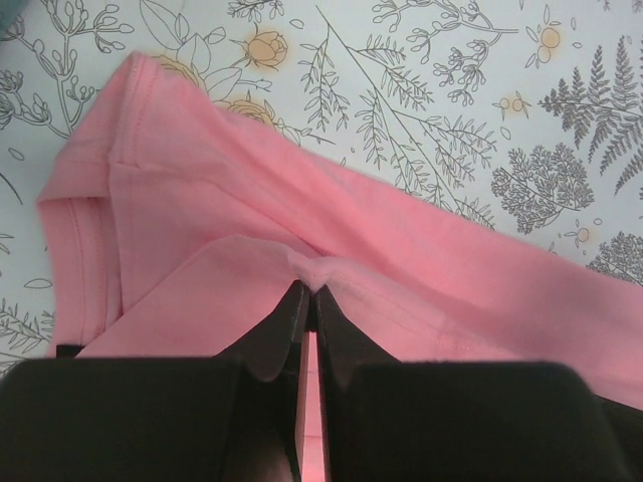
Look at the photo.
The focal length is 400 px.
| depth to the surface at (224, 209) | 7.4 inches. |
| farther from viewpoint the surface at (414, 388) vs the surface at (160, 349) | The surface at (160, 349). |
| distance from the surface at (626, 169) to the surface at (224, 209) | 10.0 inches. |
